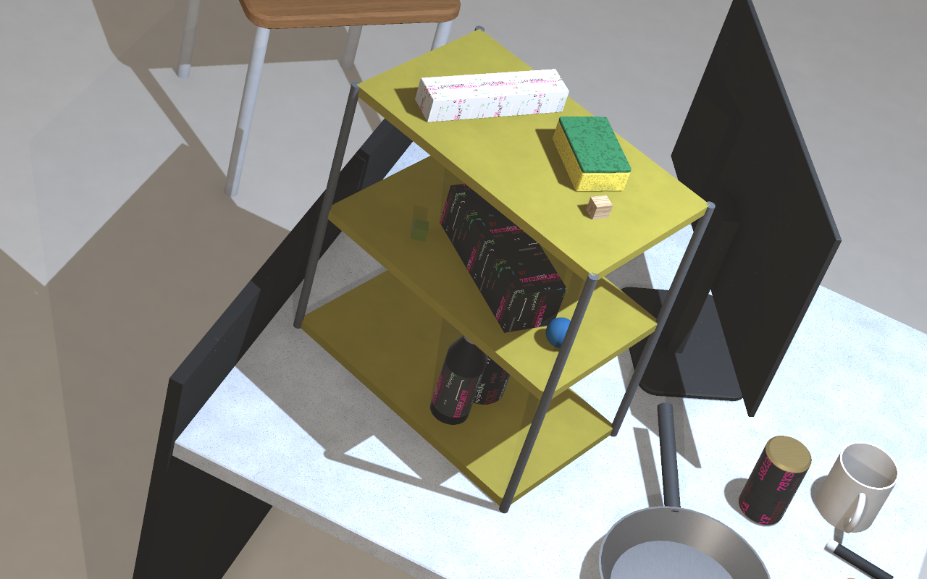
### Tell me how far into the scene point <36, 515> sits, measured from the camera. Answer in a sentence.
Point <36, 515> sits about 3.23 m away.

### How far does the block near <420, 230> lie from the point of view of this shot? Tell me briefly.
About 2.57 m.

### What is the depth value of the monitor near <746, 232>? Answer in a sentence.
I'd say 2.67 m.

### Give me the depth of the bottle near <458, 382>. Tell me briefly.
Around 2.59 m.

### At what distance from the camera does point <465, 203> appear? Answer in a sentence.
That's 2.55 m.

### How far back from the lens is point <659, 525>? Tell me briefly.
Estimated at 2.59 m.

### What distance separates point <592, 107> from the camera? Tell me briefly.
Approximately 4.41 m.

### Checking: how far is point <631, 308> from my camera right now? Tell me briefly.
Estimated at 2.58 m.

